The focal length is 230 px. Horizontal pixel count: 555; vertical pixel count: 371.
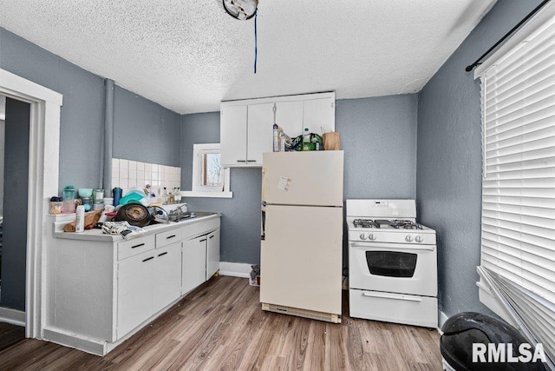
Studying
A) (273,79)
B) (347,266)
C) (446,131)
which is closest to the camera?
(446,131)

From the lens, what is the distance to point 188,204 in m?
3.39

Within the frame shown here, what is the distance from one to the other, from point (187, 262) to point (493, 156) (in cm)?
274

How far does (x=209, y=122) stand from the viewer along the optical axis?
332cm

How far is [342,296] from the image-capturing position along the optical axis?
266cm

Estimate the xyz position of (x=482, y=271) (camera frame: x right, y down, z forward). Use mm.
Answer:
(1269, 531, 1399)

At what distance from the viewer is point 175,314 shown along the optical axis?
2232mm

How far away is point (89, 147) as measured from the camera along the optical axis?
7.08 ft

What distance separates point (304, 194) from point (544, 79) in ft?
5.20

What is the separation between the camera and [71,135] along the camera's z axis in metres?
2.00

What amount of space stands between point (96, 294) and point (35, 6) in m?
1.97

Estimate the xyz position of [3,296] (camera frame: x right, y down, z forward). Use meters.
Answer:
(-2.47, 1.00, 2.04)

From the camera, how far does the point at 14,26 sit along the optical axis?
1.57 m

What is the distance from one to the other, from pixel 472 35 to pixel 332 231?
179 cm

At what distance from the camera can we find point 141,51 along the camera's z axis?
73.0 inches

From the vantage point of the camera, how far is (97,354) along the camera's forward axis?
1.68 meters

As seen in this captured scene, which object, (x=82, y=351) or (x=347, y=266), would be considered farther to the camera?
(x=347, y=266)

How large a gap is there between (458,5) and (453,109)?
75 centimetres

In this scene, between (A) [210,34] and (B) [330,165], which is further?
(B) [330,165]

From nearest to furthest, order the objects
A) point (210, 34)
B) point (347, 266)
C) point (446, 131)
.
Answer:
point (210, 34), point (446, 131), point (347, 266)

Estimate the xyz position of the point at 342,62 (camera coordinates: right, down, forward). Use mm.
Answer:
(577, -1092, 2020)

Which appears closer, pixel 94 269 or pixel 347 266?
pixel 94 269

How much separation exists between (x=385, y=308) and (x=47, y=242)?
294 centimetres
